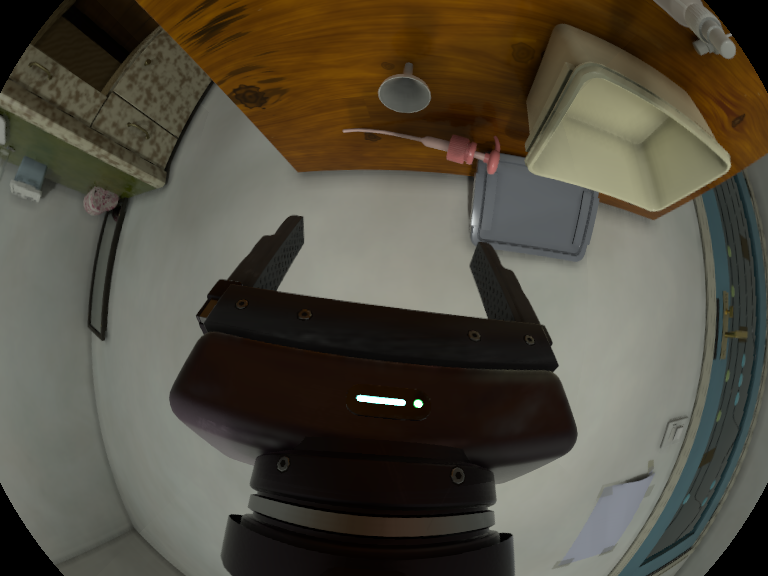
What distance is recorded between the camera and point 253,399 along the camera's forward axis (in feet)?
0.159

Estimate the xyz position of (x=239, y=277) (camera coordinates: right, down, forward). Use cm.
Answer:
(-6.1, -0.4, 9.8)

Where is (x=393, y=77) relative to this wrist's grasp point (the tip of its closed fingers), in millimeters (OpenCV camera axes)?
(5, -157, 17)

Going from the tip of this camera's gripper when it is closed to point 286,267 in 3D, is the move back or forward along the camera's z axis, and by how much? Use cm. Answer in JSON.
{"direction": "back", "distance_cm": 2.5}

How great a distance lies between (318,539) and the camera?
26 millimetres

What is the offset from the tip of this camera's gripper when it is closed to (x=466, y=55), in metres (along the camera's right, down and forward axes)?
(0.079, -0.203, 0.016)

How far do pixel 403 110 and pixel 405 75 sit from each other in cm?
4.8

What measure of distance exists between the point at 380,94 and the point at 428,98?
0.047 metres

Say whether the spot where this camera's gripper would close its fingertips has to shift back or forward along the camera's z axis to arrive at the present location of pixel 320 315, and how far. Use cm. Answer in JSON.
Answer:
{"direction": "back", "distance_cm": 8.8}

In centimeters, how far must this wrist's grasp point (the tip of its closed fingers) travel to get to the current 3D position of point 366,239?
29.0

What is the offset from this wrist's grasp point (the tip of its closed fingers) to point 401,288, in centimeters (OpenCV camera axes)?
(2.5, 3.1, 26.3)

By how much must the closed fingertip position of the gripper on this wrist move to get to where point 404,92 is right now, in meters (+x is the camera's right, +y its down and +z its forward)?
(0.017, -0.171, 0.052)

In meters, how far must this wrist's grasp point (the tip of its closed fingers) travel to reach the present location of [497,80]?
0.233

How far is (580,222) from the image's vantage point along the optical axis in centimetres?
33.5

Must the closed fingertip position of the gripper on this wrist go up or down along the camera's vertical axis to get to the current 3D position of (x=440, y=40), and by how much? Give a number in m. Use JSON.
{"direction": "up", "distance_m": 0.208}

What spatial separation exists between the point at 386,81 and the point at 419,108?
48mm

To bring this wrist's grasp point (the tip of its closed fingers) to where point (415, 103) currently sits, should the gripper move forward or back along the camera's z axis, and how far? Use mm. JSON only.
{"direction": "forward", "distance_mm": 56}

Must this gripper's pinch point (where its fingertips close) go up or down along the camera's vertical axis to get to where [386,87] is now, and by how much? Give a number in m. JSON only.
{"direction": "up", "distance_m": 0.166}

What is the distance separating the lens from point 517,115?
0.244 metres

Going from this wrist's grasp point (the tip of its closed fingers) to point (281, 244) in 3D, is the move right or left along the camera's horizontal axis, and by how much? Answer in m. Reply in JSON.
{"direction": "left", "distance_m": 0.056}
